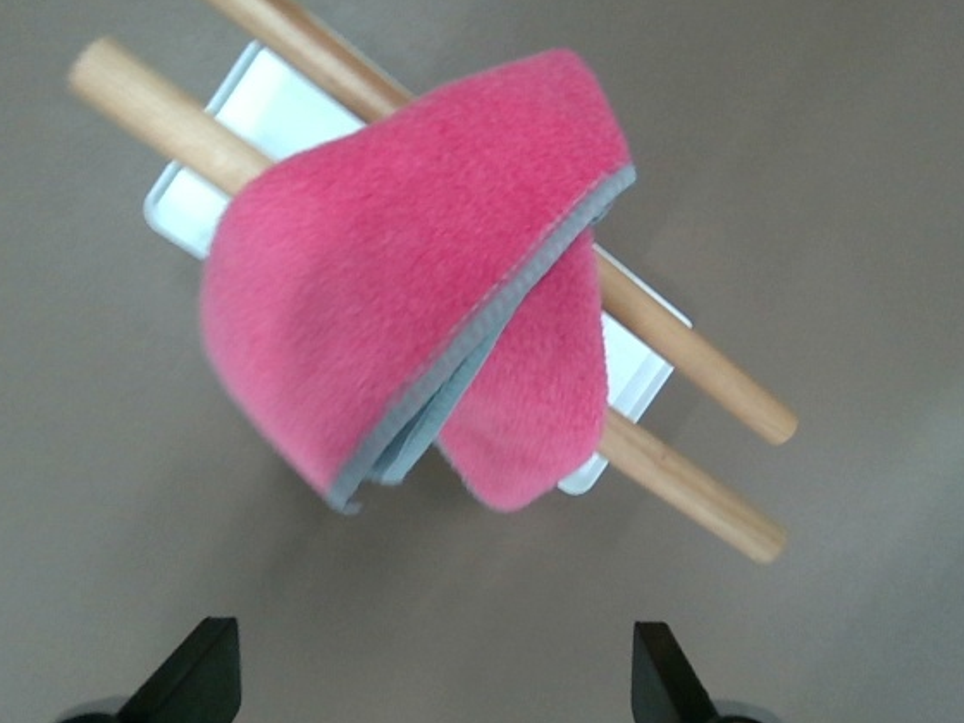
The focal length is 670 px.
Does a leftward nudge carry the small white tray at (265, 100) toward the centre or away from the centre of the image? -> away from the centre
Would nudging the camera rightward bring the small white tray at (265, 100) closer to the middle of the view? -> no
